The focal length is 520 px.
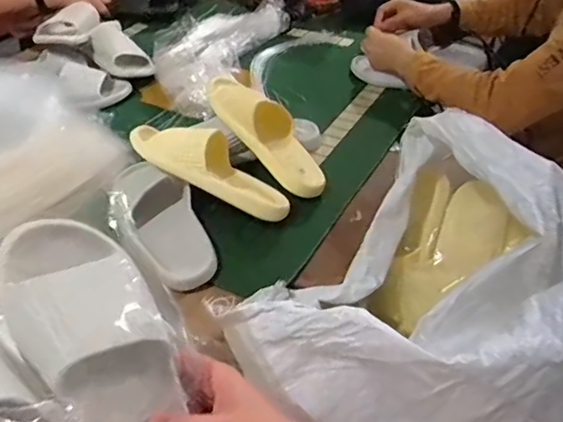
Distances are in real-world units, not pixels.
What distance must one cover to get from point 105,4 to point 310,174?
3.245 feet

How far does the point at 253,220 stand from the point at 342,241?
13.7cm

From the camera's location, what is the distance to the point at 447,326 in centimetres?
60.5

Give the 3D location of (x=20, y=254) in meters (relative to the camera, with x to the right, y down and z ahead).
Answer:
(-0.212, 0.036, 0.418)

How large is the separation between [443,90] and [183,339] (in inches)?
29.24

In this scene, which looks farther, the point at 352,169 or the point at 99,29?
the point at 99,29

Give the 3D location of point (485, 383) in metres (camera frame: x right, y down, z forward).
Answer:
(0.199, 0.168, 0.503)

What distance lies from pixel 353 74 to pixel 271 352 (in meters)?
0.819

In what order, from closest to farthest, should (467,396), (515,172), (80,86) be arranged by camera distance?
(467,396)
(515,172)
(80,86)

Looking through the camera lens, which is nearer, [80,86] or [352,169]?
[352,169]

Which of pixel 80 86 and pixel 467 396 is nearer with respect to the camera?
pixel 467 396

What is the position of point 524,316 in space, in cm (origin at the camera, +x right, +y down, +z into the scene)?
(26.4, 11.5, 55.8)

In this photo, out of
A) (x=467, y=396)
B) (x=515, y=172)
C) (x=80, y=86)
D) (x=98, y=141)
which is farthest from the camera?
(x=80, y=86)

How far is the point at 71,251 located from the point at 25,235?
0.038 metres

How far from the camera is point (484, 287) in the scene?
1.965 ft

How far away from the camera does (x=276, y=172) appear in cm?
82.3

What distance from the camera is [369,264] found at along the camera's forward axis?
693 millimetres

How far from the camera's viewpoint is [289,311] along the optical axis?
0.550 m

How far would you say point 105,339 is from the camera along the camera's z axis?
417 mm

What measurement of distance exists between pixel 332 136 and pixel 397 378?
0.562 metres

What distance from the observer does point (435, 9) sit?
1.170 metres

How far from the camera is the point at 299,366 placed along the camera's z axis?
55.1 cm

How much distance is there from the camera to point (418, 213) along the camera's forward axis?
861 mm
